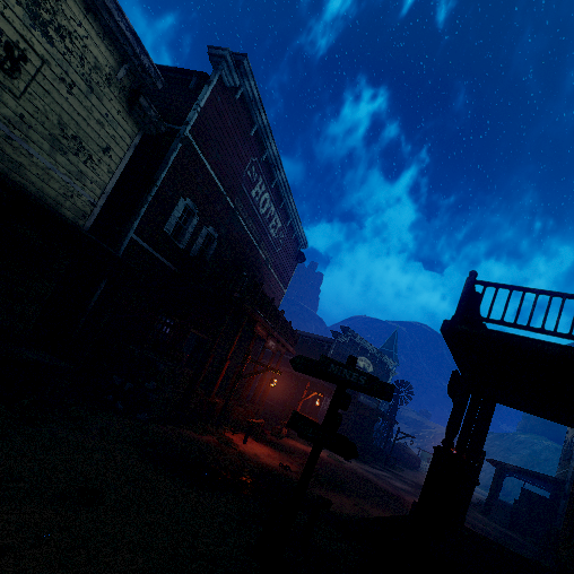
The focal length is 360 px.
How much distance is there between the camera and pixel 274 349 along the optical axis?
18193 millimetres

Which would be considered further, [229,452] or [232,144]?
[232,144]

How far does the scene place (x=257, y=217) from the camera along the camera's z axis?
63.6 ft

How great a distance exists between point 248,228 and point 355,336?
49.7 feet

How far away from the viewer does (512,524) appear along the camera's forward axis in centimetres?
2237

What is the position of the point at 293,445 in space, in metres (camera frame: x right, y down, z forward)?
(0.31, 8.24, 18.04)

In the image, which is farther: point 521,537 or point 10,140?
point 521,537

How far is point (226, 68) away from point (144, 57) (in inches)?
164

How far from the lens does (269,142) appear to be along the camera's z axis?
58.2 ft

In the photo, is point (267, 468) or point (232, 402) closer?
point (267, 468)

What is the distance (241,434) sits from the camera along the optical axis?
1502 centimetres

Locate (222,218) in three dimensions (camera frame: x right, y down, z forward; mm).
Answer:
(-2874, -2949, 16331)

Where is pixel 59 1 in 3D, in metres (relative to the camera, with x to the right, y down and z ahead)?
(-4.70, -5.84, 8.06)

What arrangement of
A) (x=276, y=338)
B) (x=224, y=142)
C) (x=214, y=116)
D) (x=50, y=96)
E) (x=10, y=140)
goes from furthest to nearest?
(x=276, y=338) → (x=224, y=142) → (x=214, y=116) → (x=50, y=96) → (x=10, y=140)

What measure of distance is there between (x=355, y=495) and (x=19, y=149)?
1404 centimetres

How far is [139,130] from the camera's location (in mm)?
10781

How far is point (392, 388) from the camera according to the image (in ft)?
18.4

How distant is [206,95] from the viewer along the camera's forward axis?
42.9ft

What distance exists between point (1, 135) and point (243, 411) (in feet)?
41.9

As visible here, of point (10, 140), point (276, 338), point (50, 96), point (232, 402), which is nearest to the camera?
point (10, 140)

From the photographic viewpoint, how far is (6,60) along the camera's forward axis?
24.5 ft

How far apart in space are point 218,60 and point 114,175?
5899mm

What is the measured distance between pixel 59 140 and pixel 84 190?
128cm
